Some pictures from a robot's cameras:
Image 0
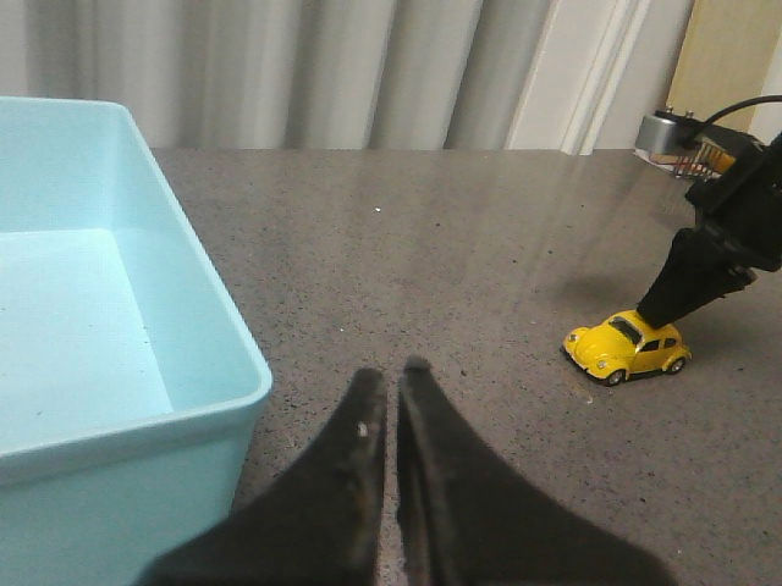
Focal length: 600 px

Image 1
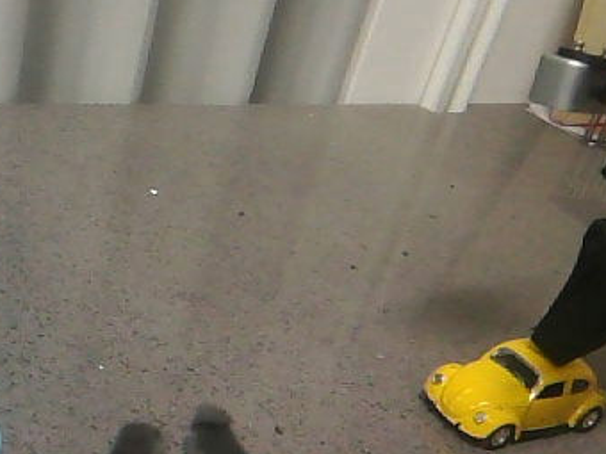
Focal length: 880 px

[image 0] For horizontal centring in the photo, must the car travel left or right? Left.
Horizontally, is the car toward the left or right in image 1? Right.
